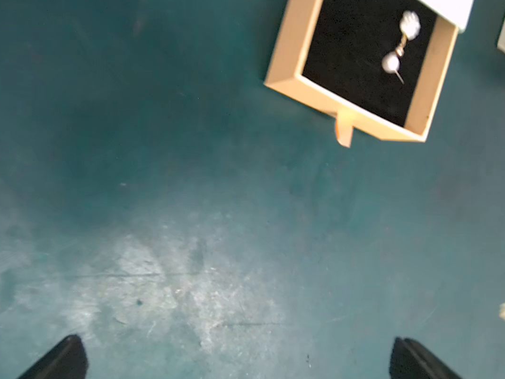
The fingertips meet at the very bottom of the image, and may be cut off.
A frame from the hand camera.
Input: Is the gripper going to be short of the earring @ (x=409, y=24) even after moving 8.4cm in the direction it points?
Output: yep
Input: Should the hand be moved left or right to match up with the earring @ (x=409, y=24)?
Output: right
